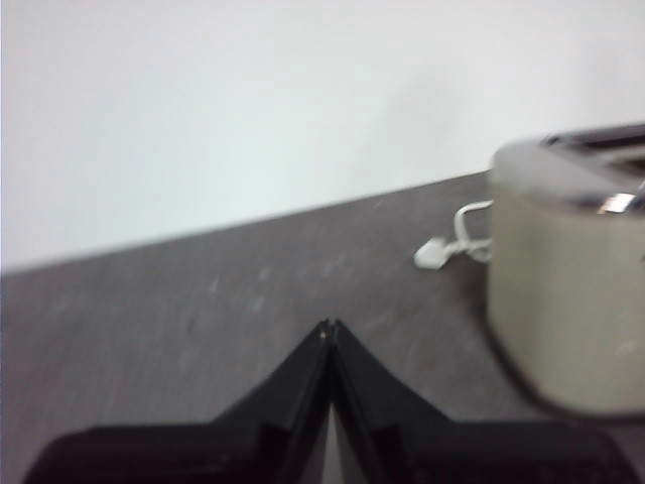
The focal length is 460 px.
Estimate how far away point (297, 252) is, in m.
0.620
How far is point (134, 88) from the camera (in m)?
0.607
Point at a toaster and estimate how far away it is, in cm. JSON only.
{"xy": [567, 267], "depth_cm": 27.4}
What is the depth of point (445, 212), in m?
0.687
